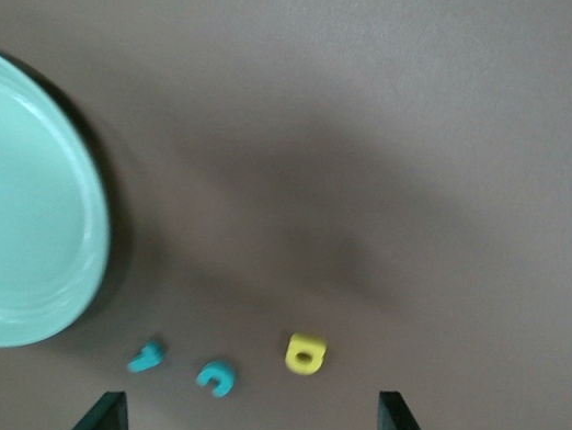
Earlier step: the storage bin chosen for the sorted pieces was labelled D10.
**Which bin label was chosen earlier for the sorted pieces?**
The bin chosen earlier was labelled D10.

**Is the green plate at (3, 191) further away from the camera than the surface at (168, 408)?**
no

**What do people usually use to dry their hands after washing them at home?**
A towel

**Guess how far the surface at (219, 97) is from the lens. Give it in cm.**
24.3 cm

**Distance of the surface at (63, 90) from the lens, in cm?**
25.3 cm

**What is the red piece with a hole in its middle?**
The piece with a hole in its middle is yellow, not red, and it looks like a small toy letter or ring.

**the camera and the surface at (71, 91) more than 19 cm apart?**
yes

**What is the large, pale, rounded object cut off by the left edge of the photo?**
It looks like a plate or shallow dish.

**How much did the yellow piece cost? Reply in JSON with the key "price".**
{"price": "can't tell from the photo"}

